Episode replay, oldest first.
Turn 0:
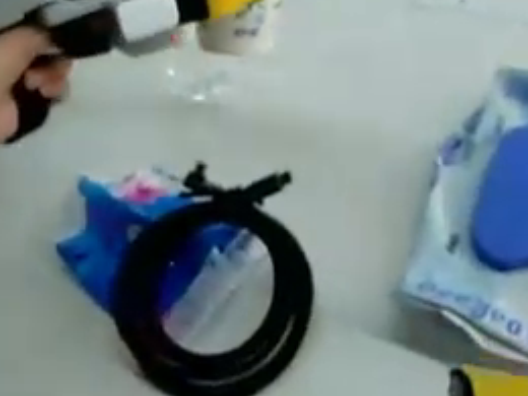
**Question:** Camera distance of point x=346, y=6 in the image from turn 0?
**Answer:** about 0.463 m

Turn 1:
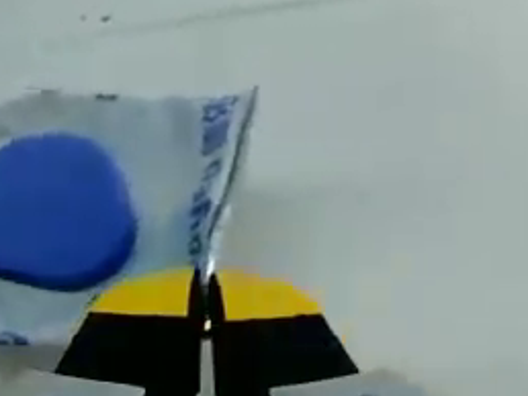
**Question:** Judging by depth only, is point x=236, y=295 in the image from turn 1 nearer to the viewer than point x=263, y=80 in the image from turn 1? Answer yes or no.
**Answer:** yes

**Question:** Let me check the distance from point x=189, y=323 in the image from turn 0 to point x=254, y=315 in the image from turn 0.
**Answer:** about 0.035 m

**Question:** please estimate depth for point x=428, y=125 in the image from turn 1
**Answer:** about 0.213 m

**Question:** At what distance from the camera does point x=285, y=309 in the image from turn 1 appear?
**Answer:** about 0.098 m

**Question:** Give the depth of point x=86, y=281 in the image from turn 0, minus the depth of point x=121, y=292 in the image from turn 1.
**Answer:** 0.159 m

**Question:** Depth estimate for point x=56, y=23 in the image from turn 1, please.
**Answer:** about 0.366 m

